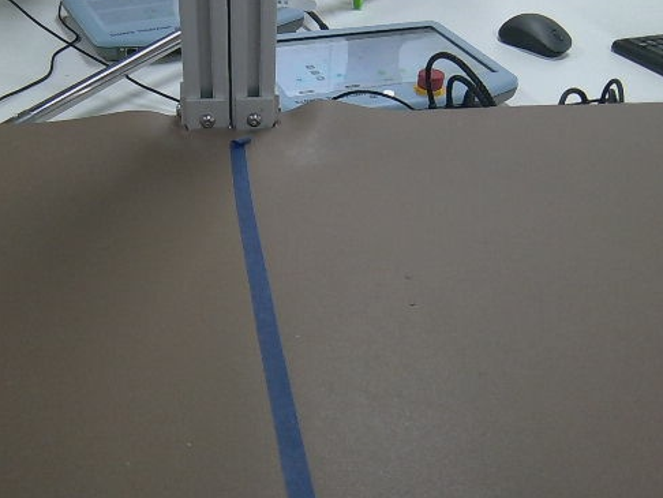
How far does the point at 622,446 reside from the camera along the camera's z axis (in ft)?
0.855

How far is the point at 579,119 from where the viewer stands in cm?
50.1

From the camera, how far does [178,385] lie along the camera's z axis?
0.267 metres

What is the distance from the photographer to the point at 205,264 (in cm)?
33.2

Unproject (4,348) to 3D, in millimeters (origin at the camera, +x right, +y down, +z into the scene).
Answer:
(-146, 44, 276)

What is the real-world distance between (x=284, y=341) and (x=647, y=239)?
0.751 feet

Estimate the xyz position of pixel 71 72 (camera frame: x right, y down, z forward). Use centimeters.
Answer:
(-31.7, -21.5, 76.0)

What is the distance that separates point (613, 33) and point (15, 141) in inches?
35.82

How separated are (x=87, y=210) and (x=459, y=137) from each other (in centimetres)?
26.1

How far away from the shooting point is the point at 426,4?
1056 mm

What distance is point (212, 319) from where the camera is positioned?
300 millimetres

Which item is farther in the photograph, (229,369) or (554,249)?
(554,249)

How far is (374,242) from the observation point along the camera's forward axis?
35.7 centimetres

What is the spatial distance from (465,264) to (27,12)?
0.843m

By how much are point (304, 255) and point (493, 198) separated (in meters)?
0.134

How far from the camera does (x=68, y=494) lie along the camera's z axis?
0.737 ft

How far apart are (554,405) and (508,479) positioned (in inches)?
1.81

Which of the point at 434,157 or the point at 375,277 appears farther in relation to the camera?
the point at 434,157

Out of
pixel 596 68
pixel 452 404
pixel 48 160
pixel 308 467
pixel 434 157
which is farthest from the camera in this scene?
pixel 596 68

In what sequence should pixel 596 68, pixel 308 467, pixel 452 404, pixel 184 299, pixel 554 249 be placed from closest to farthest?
pixel 308 467 → pixel 452 404 → pixel 184 299 → pixel 554 249 → pixel 596 68

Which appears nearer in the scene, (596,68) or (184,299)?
(184,299)

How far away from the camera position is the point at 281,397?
0.267 meters

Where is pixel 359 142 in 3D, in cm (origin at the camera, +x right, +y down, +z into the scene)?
(1.9, -7.5, 44.6)
